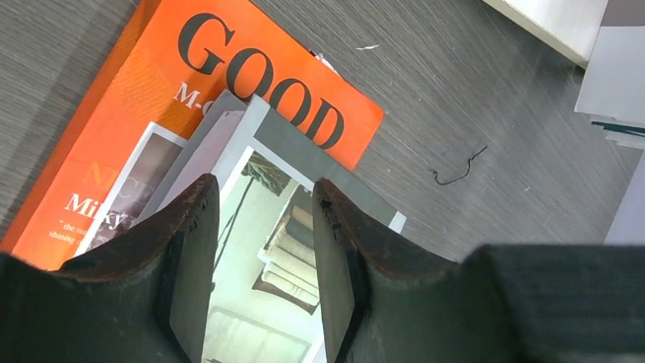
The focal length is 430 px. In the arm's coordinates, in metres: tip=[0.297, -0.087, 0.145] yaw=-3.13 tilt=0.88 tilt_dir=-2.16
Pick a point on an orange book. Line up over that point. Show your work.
Orange book: at (199, 46)
Spot straight below the gripper: (160, 138)
Offset right in the image ~ 0.023 m
Offset up in the image ~ 0.049 m
Image right, in the arm's axes = (cos(yaw), sin(yaw)) = (cos(-3.13), sin(-3.13)) = (-1.000, -0.012)
Image up, in the arm's axes = (-sin(yaw), cos(yaw)) = (0.012, -1.000)
Move = offset right * image right + offset up * image up = 0.023 * (-1.000, -0.012) + 0.049 * (0.012, -1.000) = (-0.022, -0.049) m
New position = tip + move = (0.297, -0.087) + (-0.022, -0.049) = (0.275, -0.136) m
Distance to move = sqrt((-0.022)**2 + (-0.049)**2) = 0.054 m
Lined up to begin with (within 0.02 m)? 0.054 >= 0.02, so no
